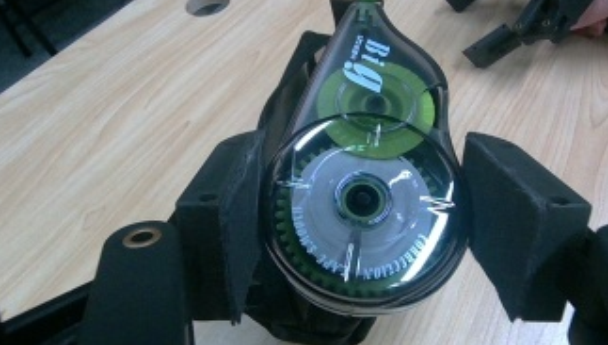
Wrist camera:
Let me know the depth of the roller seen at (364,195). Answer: Roughly 9.3 cm.
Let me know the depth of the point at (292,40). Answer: Roughly 39.1 cm.
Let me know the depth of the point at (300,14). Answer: Roughly 41.3 cm.
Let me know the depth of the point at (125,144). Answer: Roughly 34.1 cm.
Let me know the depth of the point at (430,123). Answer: Roughly 9.9 cm.
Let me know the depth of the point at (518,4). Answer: Roughly 37.9 cm.
